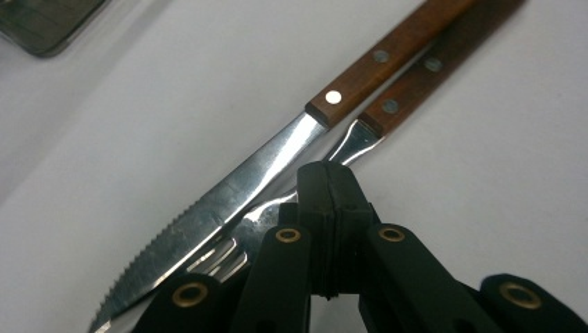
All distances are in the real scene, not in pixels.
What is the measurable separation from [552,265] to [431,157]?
52 mm

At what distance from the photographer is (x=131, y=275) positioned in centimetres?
10.8

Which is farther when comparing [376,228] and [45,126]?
[45,126]

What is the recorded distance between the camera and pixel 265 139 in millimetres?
123

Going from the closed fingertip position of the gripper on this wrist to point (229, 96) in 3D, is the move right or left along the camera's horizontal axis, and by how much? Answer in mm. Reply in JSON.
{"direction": "left", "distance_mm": 38}

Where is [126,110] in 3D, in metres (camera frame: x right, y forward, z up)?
(-0.074, 0.132, 0.025)

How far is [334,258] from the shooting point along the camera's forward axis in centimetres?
7.6

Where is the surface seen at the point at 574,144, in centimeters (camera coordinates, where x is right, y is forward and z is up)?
(10.7, 11.3, 0.8)

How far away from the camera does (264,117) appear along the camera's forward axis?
0.126 meters

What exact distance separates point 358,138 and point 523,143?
0.210 ft

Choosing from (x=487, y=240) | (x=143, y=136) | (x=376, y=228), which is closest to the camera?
(x=376, y=228)

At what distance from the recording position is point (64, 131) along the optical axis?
0.130m

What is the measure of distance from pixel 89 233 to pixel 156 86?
0.220ft

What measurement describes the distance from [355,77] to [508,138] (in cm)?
6.4

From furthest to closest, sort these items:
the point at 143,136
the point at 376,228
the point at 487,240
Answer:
the point at 143,136 > the point at 487,240 > the point at 376,228

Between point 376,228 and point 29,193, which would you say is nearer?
point 376,228

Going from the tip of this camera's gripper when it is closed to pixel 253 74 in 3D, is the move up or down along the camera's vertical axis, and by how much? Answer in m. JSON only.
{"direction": "up", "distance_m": 0.048}

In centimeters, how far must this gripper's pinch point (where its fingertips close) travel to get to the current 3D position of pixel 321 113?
2.8

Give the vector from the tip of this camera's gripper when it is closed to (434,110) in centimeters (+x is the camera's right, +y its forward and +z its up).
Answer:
(4.8, 0.9, 3.0)

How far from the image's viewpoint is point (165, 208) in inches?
4.57

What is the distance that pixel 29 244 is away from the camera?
0.377ft

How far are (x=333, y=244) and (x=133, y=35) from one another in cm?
14.0

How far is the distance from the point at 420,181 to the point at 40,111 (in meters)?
0.166

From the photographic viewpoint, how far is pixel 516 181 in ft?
0.363

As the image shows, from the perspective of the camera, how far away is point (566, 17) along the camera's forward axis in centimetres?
13.3

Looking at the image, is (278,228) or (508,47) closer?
(278,228)

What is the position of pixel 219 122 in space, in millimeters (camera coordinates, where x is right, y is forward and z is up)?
(-31, 127, 18)
